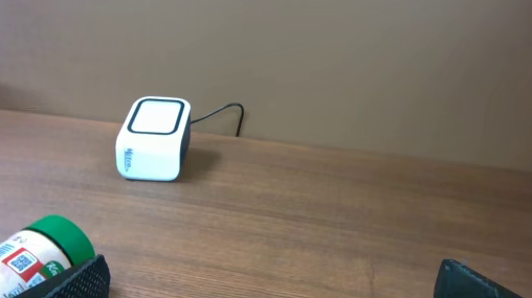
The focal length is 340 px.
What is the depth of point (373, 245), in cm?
39.3
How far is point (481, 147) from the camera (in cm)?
59.8
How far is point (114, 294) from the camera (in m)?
0.306
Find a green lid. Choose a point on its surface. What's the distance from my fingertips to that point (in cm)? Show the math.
Where the fingertips would meet: at (271, 275), depth: about 9.5 cm
Green lid: at (56, 226), depth: about 28.6 cm
Ahead = object depth - fingertip depth = 28.6 - 9.5 = 19.1 cm
Right of the fingertips: about -18.3 cm
Down from the fingertips: about 2.9 cm
Distance = sqrt(ahead^2 + right^2 + down^2) = sqrt(19.1^2 + (-18.3)^2 + 2.9^2) = 26.6 cm
